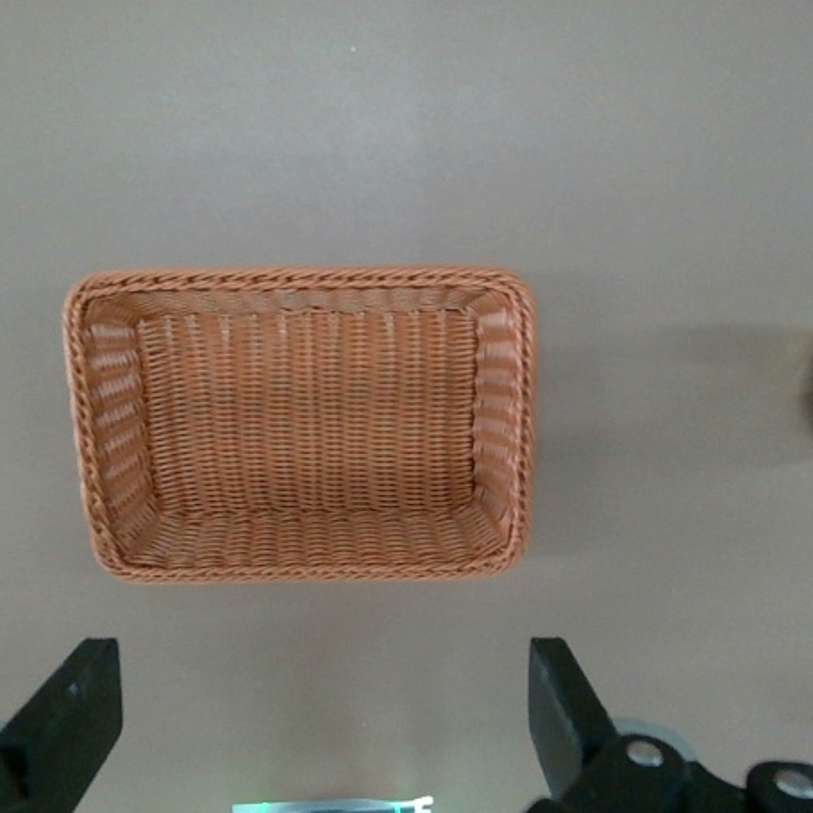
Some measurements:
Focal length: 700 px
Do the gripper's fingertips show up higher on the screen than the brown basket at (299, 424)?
no
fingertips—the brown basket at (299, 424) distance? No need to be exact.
0.42 metres
